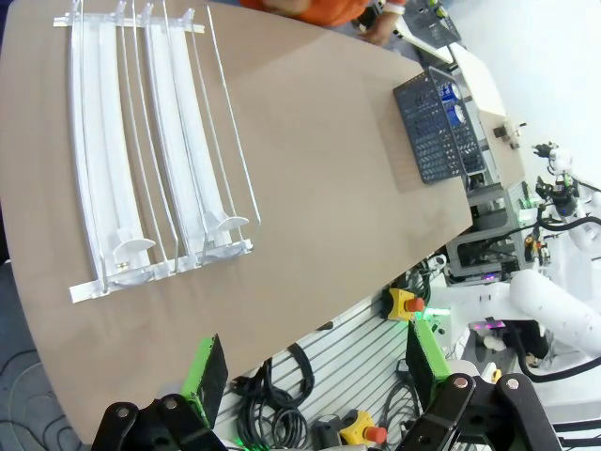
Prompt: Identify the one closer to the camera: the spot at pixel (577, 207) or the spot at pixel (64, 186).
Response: Between the spot at pixel (577, 207) and the spot at pixel (64, 186), the one closer to the camera is the spot at pixel (64, 186).

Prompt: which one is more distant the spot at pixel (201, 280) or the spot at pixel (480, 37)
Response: Depth comparison of the spot at pixel (201, 280) and the spot at pixel (480, 37): the farther is the spot at pixel (480, 37).

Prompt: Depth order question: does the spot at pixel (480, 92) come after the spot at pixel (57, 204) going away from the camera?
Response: Yes

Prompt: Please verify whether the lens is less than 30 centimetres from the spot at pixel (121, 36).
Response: No

